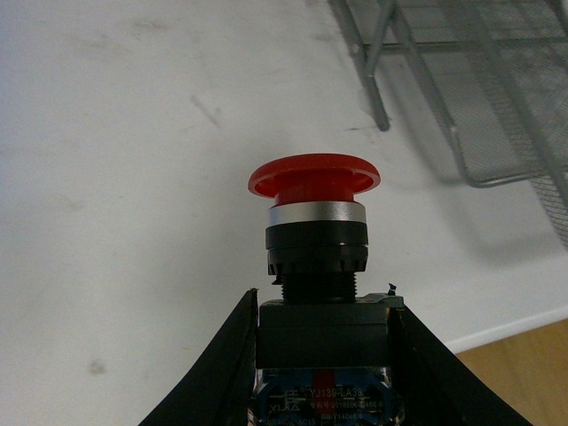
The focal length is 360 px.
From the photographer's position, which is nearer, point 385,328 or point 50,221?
point 385,328

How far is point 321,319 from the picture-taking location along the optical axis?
8.3cm

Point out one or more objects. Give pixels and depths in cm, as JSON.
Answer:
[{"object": "button", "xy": [315, 257], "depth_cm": 8.5}]

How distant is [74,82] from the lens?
294 millimetres

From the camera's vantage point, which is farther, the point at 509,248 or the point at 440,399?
the point at 509,248

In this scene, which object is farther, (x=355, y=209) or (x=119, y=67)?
(x=119, y=67)

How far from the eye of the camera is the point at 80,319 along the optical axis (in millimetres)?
227

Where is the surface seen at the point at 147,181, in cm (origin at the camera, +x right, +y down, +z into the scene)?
(-10.4, -2.8, 27.1)

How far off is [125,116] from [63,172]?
0.066 meters

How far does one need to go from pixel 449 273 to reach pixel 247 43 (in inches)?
10.97

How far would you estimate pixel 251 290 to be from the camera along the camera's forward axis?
0.106 m

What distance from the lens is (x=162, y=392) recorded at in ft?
0.717

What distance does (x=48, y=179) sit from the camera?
0.848ft

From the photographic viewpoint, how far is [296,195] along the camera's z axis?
3.54 inches

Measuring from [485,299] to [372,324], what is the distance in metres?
0.245

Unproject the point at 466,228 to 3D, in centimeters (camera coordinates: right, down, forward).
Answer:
(15.6, 0.9, 30.1)

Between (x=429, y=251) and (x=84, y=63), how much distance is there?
0.332 m

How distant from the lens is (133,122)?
0.288 metres
